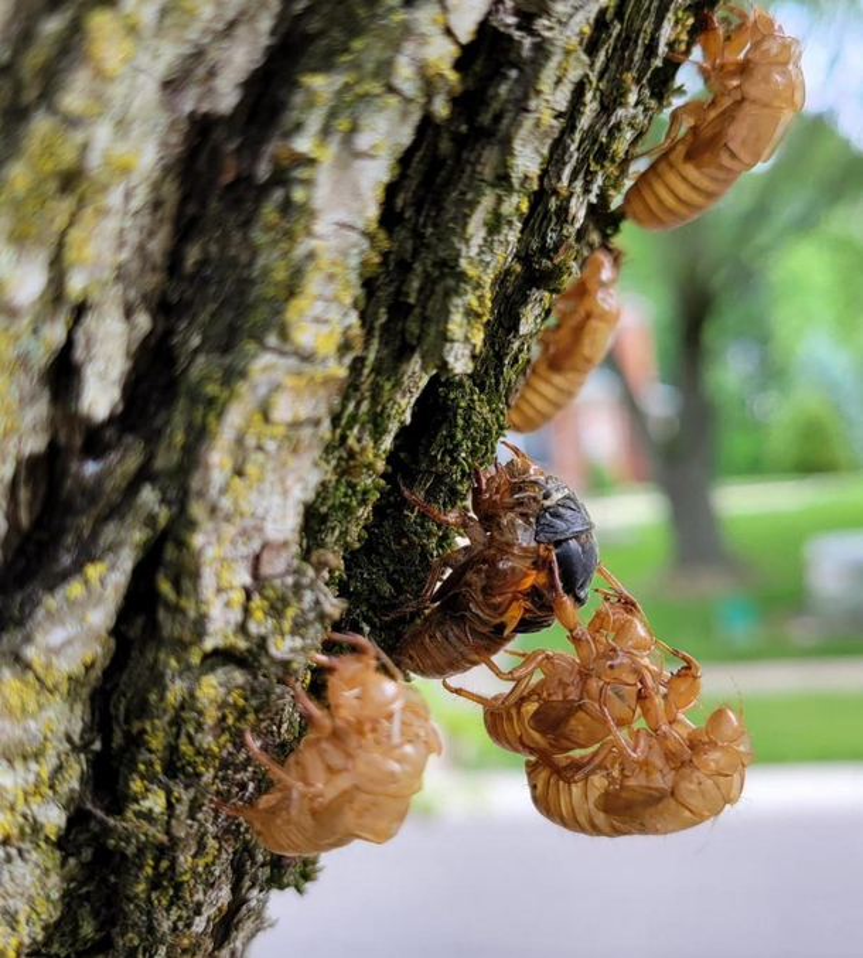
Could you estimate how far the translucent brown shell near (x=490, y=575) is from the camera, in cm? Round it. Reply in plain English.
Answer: Measured from the camera, the translucent brown shell near (x=490, y=575) is 17 cm away.
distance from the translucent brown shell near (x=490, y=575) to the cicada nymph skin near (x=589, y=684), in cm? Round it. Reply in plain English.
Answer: The 3D distance between the translucent brown shell near (x=490, y=575) and the cicada nymph skin near (x=589, y=684) comes to 2 cm.
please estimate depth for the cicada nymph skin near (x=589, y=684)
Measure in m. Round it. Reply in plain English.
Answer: The cicada nymph skin near (x=589, y=684) lies at roughly 0.17 m from the camera.
